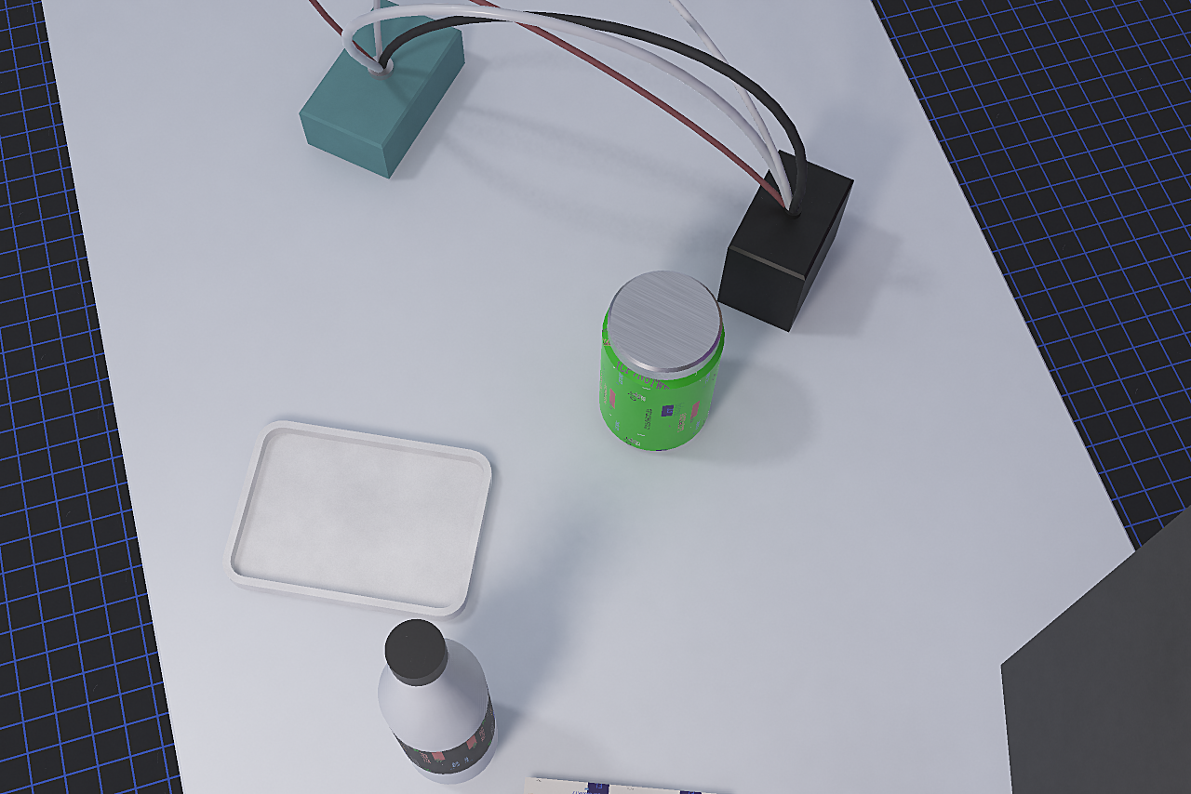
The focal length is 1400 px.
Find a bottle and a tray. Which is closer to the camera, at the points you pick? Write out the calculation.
Bottle: at (437, 703), depth ~ 73.7 cm
Tray: at (359, 521), depth ~ 95.8 cm
Comparison: 73.7 < 95.8
Closer to the camera: bottle
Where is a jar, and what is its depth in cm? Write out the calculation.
Position in the image: (660, 360)
Opposite edges: (601, 358), (719, 363)
Span in pixels = sqrt((719 - 601)**2 + (363 - 358)**2) = 118 px
Physical span ~ 7.5 cm
Depth = focal length * physical span / span in pixels = 1400 * 7.5 / 118 = 89.0 cm
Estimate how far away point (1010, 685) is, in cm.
82.5
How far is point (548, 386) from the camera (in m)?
1.005
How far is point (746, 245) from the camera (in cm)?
96.1
